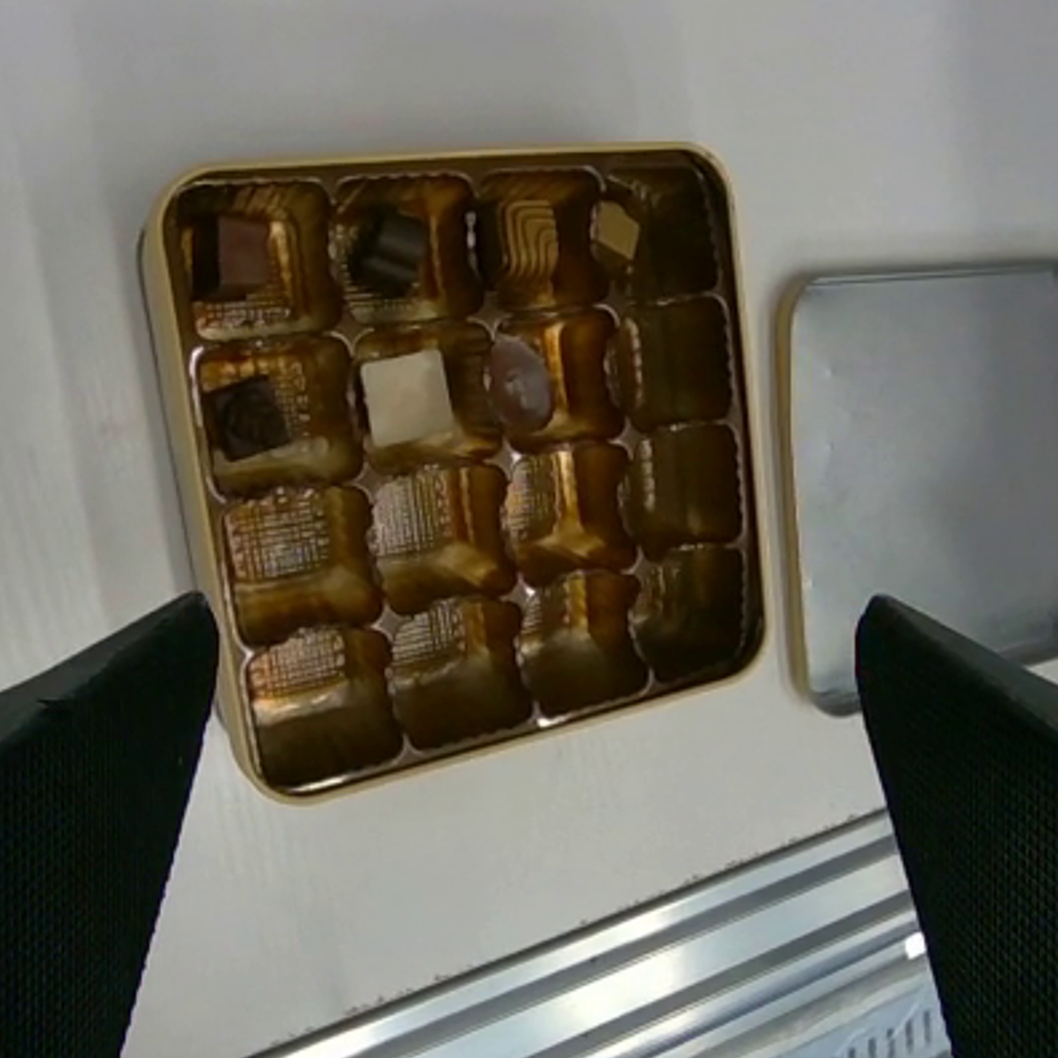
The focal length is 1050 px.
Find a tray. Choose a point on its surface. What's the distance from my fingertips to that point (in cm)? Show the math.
Where the fingertips would meet: at (534, 618), depth ≈ 14.9 cm
Tray: at (492, 578), depth ≈ 34.9 cm
Ahead = object depth - fingertip depth = 34.9 - 14.9 = 20.0 cm
Right of the fingertips ≈ -1.8 cm
Down from the fingertips ≈ 1.1 cm
Distance = √(ahead² + right² + down²) = √(20.0² + (-1.8)² + 1.1²) = 20.1 cm
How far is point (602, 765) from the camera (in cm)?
40.5
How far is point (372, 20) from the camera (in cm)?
34.2
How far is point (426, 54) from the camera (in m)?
0.350
